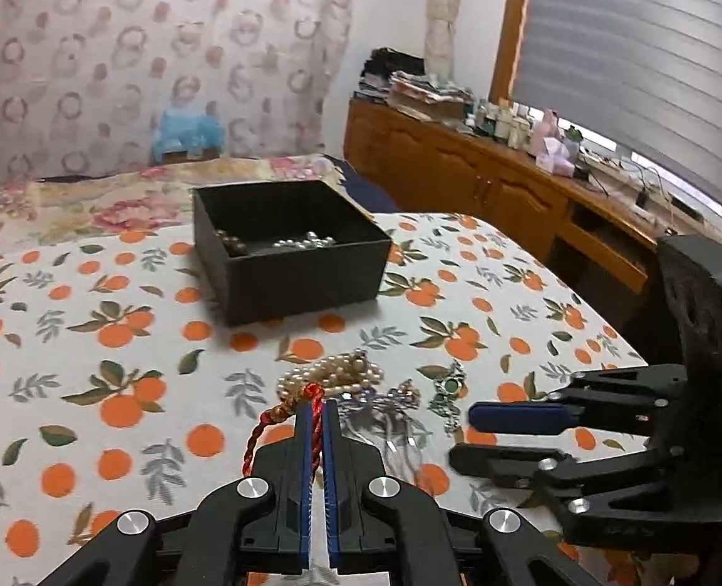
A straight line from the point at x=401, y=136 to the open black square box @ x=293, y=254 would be 1854 mm long.
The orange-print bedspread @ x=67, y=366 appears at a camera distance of 192 mm.
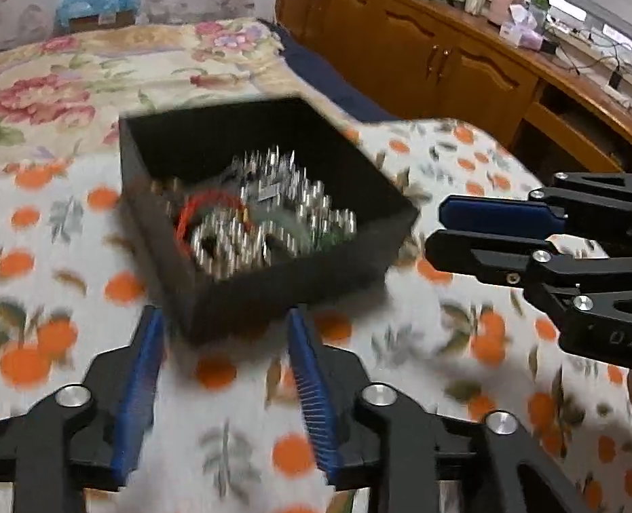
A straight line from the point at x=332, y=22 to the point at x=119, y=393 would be 1996 mm long.
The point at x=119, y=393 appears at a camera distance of 78 mm.
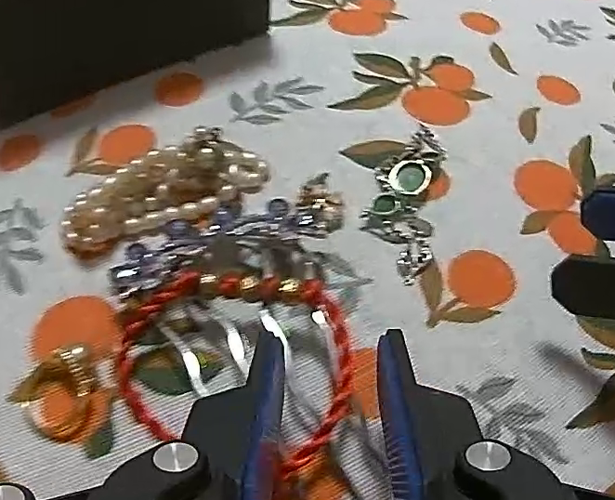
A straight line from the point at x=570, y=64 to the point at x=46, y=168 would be 234 mm long.
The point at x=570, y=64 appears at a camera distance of 243 mm.
